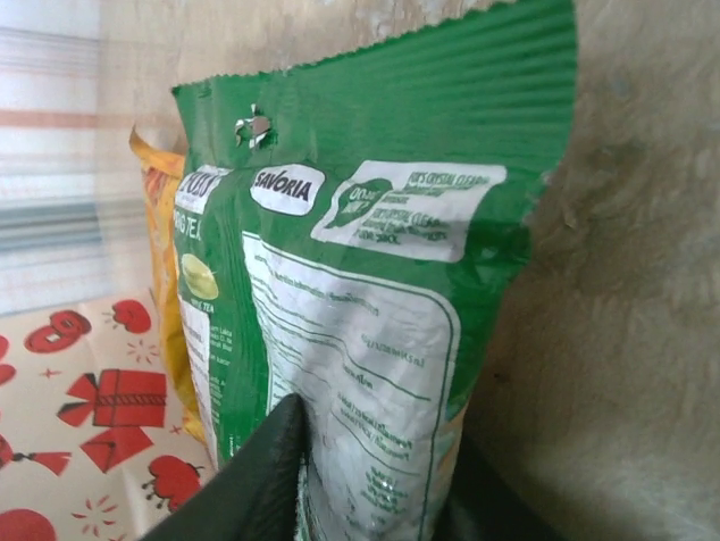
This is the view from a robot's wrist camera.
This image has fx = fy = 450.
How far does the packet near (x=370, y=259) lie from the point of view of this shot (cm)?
6.2cm.

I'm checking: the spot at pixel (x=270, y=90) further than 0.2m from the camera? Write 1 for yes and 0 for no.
0

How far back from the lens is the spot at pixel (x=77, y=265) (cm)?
75.0cm.

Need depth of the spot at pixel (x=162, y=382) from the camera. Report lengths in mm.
324mm.

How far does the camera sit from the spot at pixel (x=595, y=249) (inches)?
2.4in.

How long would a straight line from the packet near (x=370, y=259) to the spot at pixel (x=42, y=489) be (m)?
0.284m.

